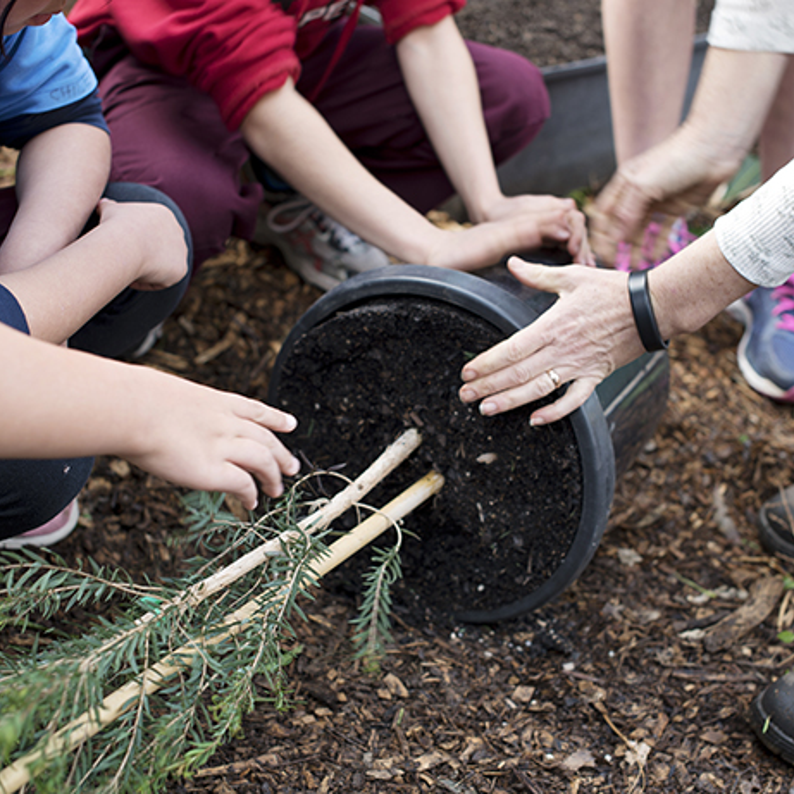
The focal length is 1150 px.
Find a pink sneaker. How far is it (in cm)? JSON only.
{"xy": [45, 531], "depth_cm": 103.4}
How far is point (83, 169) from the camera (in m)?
0.991
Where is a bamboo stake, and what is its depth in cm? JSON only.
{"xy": [291, 534], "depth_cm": 84.1}
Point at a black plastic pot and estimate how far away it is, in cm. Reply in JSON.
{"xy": [588, 424], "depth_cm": 88.8}
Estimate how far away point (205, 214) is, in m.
1.146
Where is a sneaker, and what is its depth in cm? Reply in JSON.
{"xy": [789, 340], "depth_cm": 136.1}
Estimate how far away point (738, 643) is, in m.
1.044
